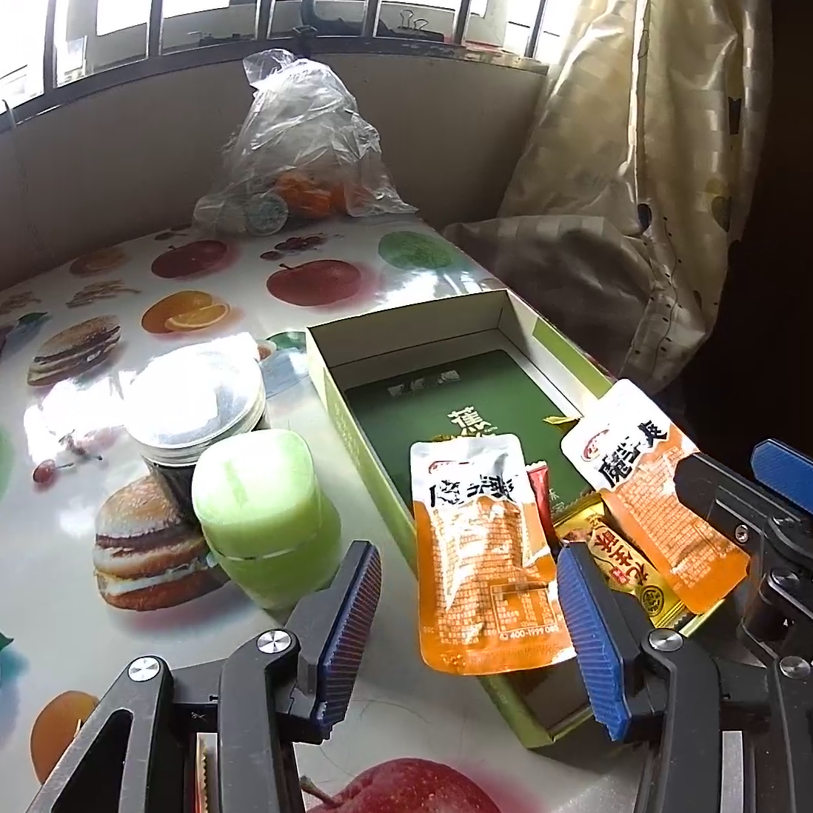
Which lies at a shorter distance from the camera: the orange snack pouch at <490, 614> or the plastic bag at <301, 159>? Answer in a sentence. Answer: Looking at the orange snack pouch at <490, 614> and the plastic bag at <301, 159>, what sits nearer the lens is the orange snack pouch.
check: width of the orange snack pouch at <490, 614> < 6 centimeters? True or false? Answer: true
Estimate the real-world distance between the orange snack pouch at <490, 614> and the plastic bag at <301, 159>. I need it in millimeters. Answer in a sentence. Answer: The orange snack pouch at <490, 614> and the plastic bag at <301, 159> are 437 millimeters apart.
